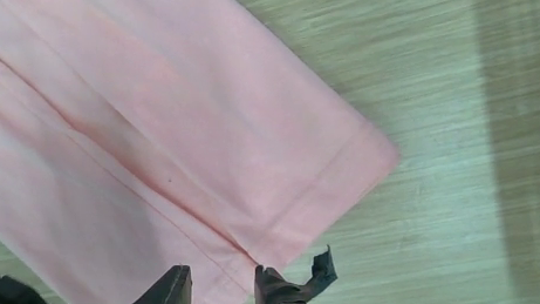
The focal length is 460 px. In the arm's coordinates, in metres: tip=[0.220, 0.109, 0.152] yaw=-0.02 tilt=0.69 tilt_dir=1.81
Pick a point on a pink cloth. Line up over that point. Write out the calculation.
Pink cloth: pixel (145, 134)
Spot straight below the gripper: (273, 202)
Offset right in the picture ≈ -0.084 m
Offset up in the picture ≈ 0.041 m
Picture right, in the arm's axes = (cos(yaw), sin(yaw)) = (cos(-0.02), sin(-0.02)) = (1.000, -0.020)
Picture up, in the arm's axes = (-sin(yaw), cos(yaw)) = (0.020, 1.000)
Move = offset right · picture right + offset up · picture up = -0.084 · (1.000, -0.020) + 0.041 · (0.020, 1.000) = (-0.083, 0.043) m
Target = tip + move = (0.220, 0.109) + (-0.083, 0.043) = (0.137, 0.152) m
Length of the move = √((-0.083)² + 0.043²) = 0.093 m
Already lined up (within 0.02 m)? 0.093 ≥ 0.02, so no
